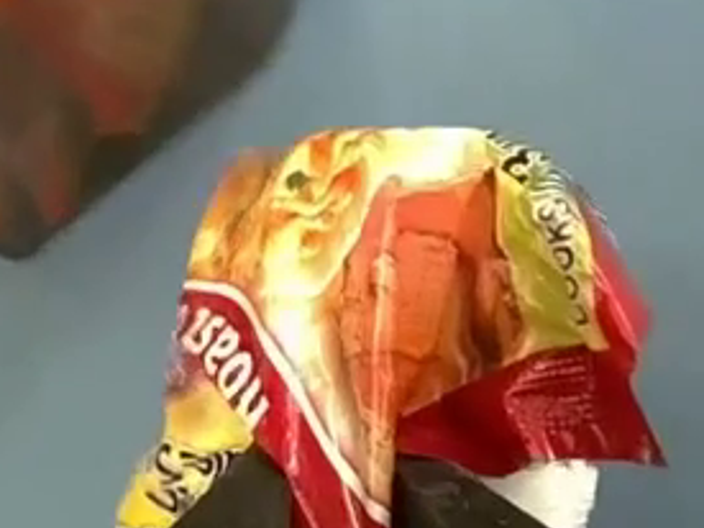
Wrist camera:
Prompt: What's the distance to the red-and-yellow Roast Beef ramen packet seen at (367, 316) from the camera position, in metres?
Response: Seen from the camera, the red-and-yellow Roast Beef ramen packet seen at (367, 316) lies at a depth of 0.092 m.

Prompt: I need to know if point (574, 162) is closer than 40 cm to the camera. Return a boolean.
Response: True

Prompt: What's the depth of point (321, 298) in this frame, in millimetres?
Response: Point (321, 298) appears at a camera distance of 95 mm.

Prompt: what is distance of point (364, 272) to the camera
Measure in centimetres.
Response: The distance from the camera to point (364, 272) is 9.4 cm.

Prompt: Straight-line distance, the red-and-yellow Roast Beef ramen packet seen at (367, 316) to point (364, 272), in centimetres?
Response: Point (364, 272) lies at a distance from the red-and-yellow Roast Beef ramen packet seen at (367, 316) of about 0.5 cm.

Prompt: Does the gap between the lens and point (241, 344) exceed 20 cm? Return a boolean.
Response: False

